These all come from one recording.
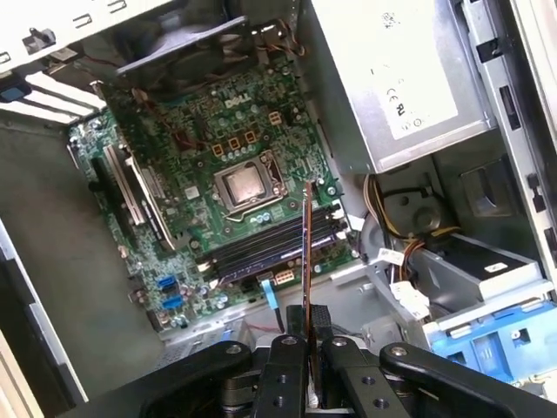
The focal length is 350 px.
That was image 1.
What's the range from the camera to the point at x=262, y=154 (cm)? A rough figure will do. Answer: 36
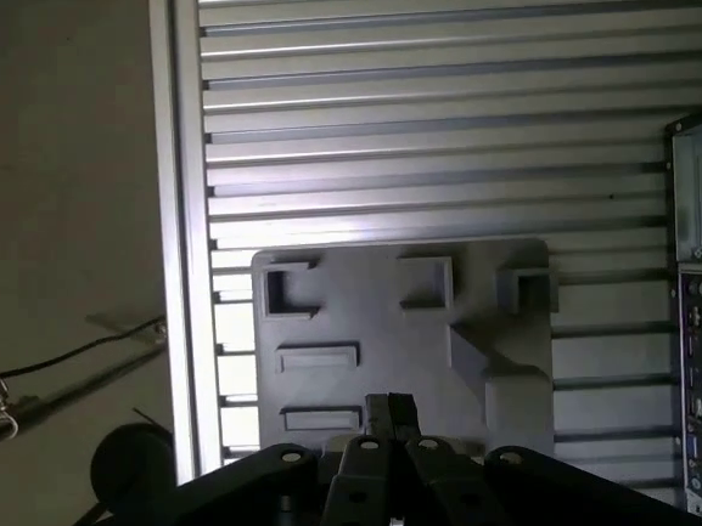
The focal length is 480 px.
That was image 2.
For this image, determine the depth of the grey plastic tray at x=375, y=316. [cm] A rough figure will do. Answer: 35
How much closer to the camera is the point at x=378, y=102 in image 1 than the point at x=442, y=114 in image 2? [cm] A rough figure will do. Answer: 14
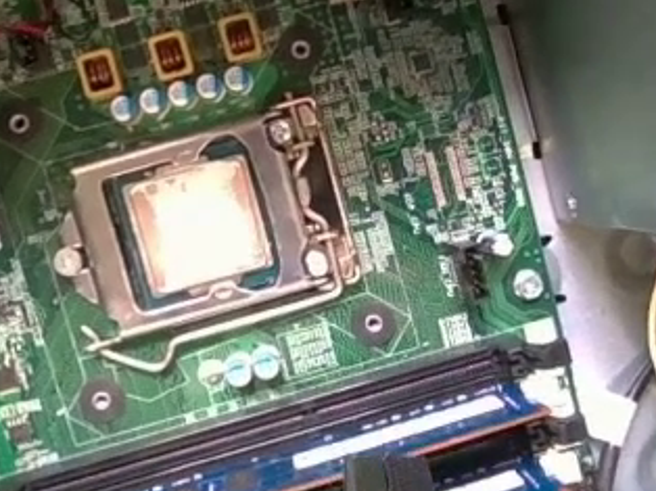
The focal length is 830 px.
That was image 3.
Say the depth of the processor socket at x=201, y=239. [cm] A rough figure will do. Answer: 21
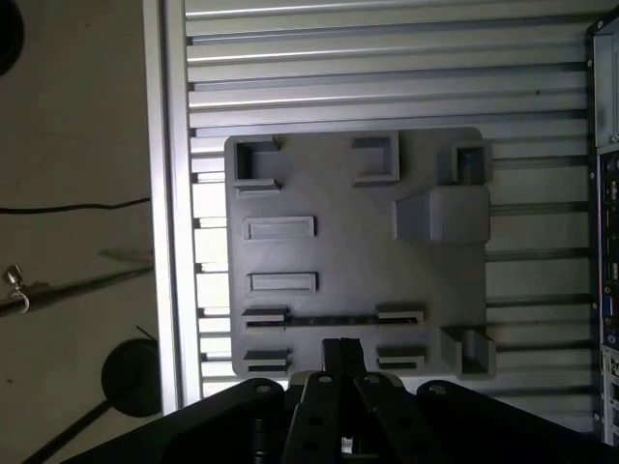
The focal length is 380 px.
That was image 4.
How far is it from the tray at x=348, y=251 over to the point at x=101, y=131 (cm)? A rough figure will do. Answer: 111
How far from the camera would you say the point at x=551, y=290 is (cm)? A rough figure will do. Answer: 33
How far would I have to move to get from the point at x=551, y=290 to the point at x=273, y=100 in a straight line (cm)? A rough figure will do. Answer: 29
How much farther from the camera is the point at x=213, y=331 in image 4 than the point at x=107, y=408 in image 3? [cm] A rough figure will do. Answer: 12
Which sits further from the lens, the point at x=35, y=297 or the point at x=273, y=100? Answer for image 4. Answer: point at x=35, y=297
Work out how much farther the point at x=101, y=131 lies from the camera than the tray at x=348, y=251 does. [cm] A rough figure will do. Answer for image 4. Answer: 82
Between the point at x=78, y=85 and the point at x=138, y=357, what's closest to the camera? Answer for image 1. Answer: point at x=78, y=85
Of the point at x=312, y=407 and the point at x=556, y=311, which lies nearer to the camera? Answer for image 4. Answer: point at x=312, y=407
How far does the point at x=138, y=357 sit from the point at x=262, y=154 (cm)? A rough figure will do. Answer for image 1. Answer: 24
